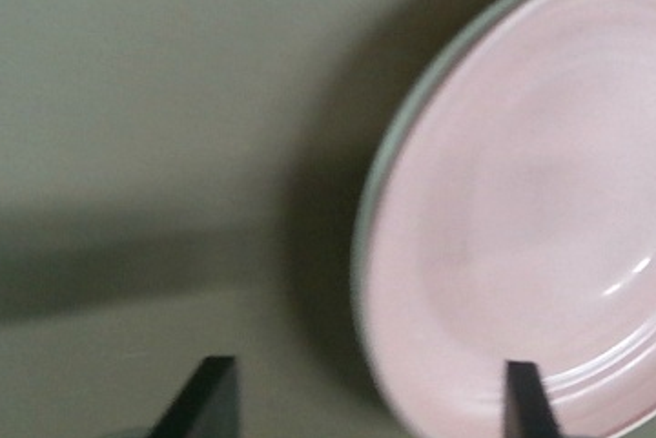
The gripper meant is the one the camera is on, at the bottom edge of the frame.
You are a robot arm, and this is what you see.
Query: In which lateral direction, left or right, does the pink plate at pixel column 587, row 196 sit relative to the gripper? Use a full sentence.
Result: To reach the pink plate at pixel column 587, row 196, the hand has to go right.
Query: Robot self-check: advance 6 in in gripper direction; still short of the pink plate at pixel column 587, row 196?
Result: no
